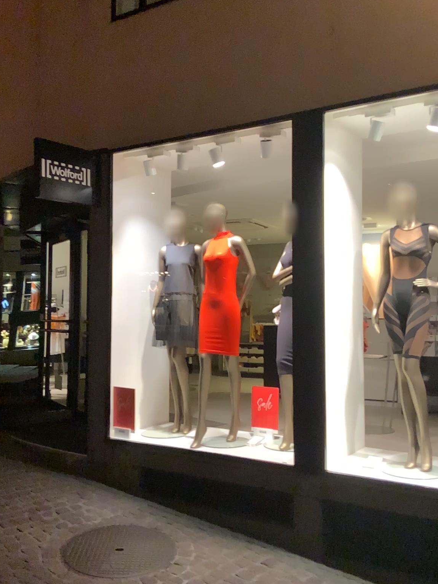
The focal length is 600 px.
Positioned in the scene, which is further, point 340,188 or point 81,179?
point 81,179

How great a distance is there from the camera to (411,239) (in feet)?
13.0

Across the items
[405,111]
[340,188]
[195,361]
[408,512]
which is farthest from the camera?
[195,361]

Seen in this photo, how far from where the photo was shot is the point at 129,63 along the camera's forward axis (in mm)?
4893

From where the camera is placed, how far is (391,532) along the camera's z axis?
12.0 ft

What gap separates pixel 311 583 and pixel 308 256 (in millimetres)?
2063

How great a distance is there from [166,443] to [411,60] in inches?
125

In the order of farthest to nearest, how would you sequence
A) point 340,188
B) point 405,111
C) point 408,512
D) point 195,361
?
point 195,361 → point 340,188 → point 405,111 → point 408,512

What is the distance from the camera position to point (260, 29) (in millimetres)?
4257

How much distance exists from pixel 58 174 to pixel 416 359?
10.2 ft

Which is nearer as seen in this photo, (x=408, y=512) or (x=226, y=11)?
(x=408, y=512)

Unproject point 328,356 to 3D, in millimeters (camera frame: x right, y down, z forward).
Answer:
(742, 433, 4072)

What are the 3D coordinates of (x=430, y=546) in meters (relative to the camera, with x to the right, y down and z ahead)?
(1.24, 1.48, 3.51)

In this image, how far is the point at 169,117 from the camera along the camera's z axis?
4.71m

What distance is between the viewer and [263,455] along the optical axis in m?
4.22

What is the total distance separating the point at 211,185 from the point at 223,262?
0.68 metres

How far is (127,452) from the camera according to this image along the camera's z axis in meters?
4.83

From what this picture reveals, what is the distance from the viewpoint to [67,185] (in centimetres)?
497

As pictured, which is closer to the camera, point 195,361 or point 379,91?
point 379,91

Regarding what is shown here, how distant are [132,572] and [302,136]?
9.80ft

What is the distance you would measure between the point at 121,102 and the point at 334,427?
305 centimetres

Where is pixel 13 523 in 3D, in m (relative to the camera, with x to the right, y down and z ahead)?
(-1.35, 1.52, 4.02)

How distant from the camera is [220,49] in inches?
175
